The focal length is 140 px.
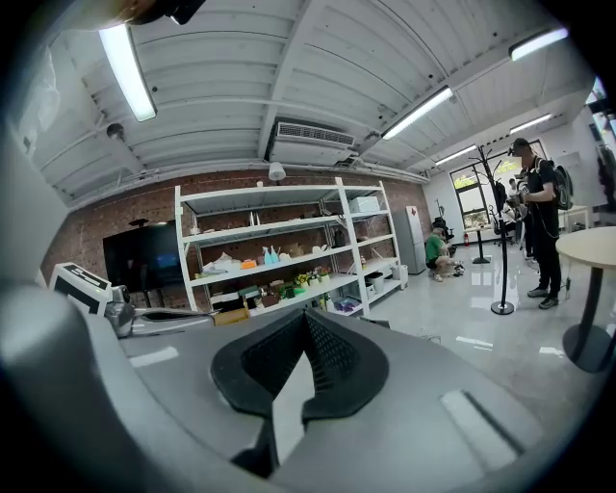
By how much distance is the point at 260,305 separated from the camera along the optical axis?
1.33 meters

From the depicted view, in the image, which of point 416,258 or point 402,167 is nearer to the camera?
point 416,258

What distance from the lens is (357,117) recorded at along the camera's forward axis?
5.488 ft

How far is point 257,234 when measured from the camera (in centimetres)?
183.9

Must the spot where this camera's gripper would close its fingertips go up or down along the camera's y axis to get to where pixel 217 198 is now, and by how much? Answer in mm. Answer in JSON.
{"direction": "up", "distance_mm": 548}

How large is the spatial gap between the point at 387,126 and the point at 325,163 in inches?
47.82

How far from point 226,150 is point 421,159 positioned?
4.22 m

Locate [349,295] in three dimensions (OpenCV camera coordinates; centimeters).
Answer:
(66.3, 80.8, 221.8)

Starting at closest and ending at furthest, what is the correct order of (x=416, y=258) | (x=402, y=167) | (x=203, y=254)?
(x=203, y=254)
(x=416, y=258)
(x=402, y=167)

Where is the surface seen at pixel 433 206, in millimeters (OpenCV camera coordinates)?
(4439, -1364, 4139)

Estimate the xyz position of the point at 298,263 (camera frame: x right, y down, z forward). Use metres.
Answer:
(-0.145, 0.276, 2.148)

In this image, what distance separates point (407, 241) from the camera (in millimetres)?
2699

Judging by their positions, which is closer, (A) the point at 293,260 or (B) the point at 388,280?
(A) the point at 293,260

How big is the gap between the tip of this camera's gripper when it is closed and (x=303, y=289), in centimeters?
156.6

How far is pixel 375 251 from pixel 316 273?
1.48 m

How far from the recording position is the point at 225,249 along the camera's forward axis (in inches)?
69.41

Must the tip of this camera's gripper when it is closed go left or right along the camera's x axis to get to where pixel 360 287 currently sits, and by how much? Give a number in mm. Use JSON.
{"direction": "right", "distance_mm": 684}

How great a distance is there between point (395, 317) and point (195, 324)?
1994mm

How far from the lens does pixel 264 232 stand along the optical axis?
176.5cm

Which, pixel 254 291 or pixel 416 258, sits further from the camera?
pixel 416 258

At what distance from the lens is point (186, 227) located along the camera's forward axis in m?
1.58

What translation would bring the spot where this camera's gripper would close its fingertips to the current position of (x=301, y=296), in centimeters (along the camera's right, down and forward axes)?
(-6.5, 49.1, 138.5)

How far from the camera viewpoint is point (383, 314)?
167.0 cm

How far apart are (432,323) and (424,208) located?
4.61 m

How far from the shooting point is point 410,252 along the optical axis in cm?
267.4

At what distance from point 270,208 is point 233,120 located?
127.7cm

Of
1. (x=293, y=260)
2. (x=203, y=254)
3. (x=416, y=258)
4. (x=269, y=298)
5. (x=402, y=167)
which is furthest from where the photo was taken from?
(x=402, y=167)
